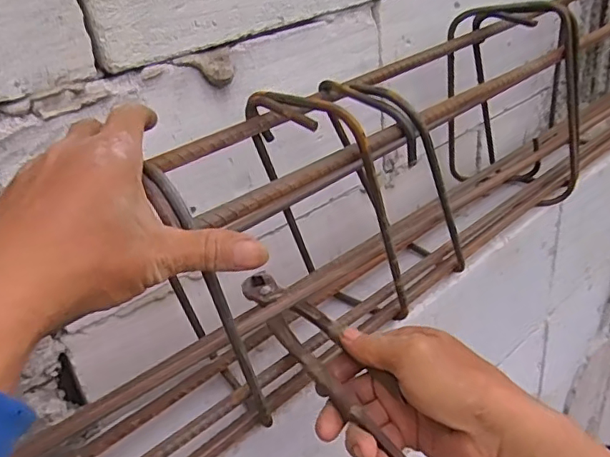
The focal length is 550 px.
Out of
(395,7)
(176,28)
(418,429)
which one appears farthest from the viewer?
(395,7)

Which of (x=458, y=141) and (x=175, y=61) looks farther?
(x=458, y=141)

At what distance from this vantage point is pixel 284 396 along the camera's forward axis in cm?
45.2

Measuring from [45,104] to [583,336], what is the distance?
3.007ft

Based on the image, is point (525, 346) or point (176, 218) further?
point (525, 346)

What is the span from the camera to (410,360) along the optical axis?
336mm

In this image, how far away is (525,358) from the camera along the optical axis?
2.578 feet

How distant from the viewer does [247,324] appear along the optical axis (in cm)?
39.4

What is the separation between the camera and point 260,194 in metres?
0.340

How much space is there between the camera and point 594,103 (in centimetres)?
89.5

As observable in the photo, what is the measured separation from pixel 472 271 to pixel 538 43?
353 millimetres

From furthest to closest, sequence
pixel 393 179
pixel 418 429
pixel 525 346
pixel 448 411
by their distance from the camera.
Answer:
1. pixel 525 346
2. pixel 393 179
3. pixel 418 429
4. pixel 448 411

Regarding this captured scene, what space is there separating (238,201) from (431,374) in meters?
0.156

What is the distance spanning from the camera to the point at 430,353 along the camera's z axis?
33.3 centimetres

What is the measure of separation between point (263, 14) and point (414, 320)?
324 mm

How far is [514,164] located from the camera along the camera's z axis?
2.259 ft

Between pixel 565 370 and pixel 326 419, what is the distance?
0.726 metres

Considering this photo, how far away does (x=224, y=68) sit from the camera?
1.509 feet

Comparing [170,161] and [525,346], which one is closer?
[170,161]

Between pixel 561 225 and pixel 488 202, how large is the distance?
0.104 metres

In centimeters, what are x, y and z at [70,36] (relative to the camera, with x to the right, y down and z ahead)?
(-16.4, -13.5, 38.3)

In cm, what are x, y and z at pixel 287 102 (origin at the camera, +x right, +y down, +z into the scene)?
(-1.2, -9.0, 39.2)

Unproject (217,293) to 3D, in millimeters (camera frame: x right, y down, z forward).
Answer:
(-53, 39, 331)
